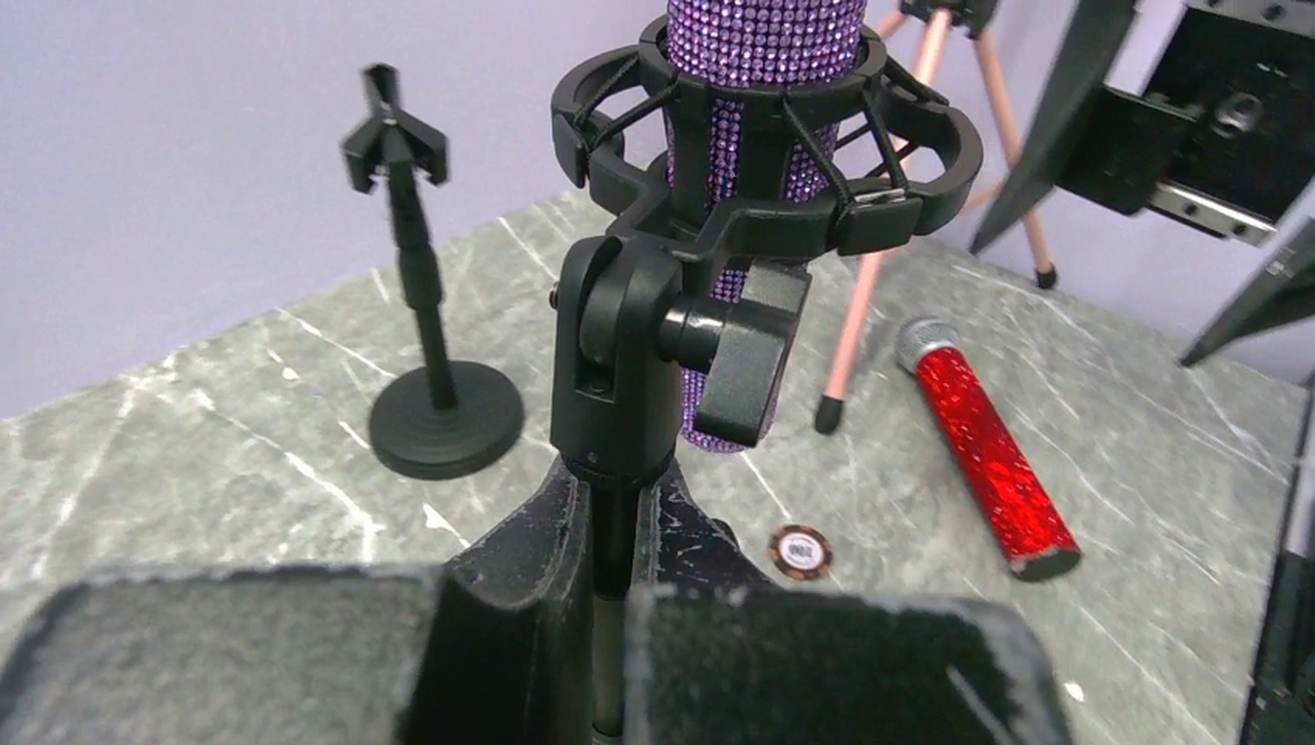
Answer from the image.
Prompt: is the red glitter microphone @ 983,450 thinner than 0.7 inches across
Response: nope

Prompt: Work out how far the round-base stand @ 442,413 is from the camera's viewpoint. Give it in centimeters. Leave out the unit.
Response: 47.5

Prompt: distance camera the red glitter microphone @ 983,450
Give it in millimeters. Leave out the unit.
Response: 456

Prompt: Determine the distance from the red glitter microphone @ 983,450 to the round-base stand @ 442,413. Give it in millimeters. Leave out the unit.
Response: 377

